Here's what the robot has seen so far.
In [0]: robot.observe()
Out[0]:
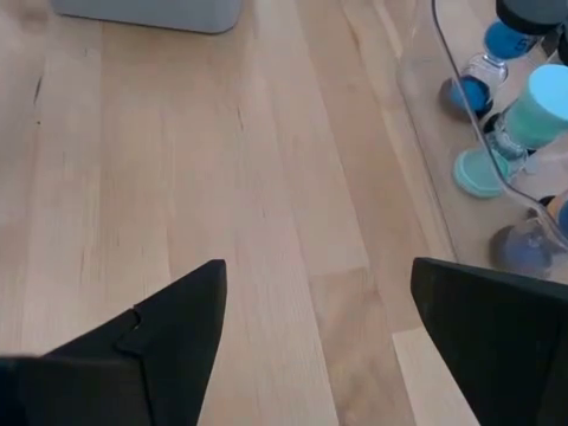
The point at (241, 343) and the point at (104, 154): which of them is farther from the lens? the point at (104, 154)
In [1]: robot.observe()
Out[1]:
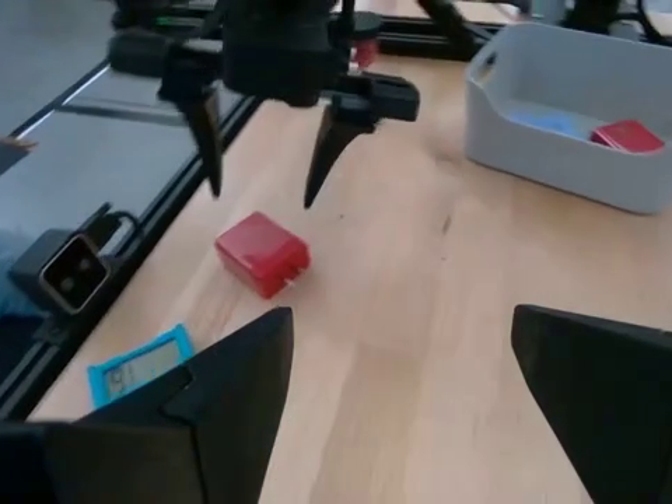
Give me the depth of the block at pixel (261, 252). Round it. 0.34 metres
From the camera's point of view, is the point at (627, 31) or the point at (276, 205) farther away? the point at (627, 31)
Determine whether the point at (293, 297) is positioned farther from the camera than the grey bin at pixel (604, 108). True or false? false
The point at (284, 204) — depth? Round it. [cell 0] 0.29 metres
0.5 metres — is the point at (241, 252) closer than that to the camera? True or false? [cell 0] true
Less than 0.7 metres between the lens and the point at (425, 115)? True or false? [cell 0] true
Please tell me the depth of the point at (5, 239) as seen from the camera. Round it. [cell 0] 0.27 metres
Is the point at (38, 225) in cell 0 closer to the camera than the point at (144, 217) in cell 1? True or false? true
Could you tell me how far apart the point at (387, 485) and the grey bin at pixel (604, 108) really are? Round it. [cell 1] 0.41 metres
